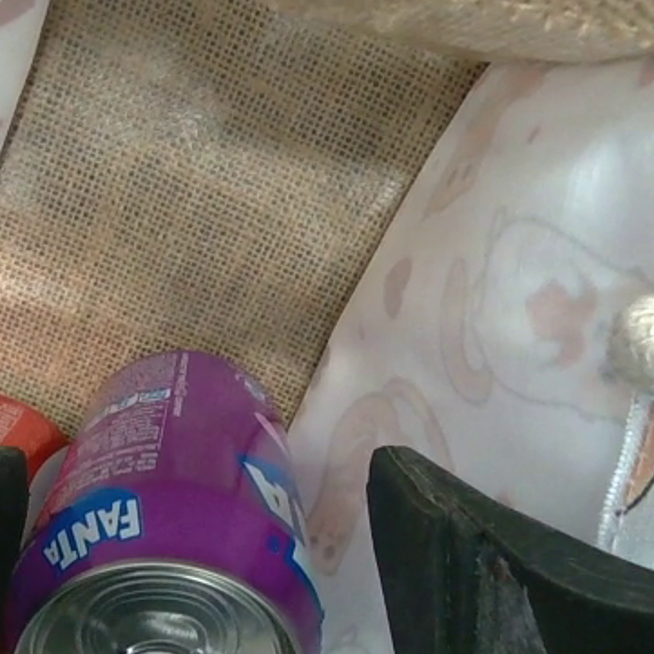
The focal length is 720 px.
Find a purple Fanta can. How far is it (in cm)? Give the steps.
Position in the image: (165, 618)
Edge pixels: (37, 529), (319, 628)
Apparent span = sqrt((319 - 37)^2 + (628 - 529)^2) = 299 px
Actual span: about 5.5 cm
Depth = focal length * actual span / apparent span = 720 * 5.5 / 299 = 13.2 cm
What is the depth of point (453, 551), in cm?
9.8
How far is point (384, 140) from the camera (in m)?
0.203
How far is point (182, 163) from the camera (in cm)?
20.7
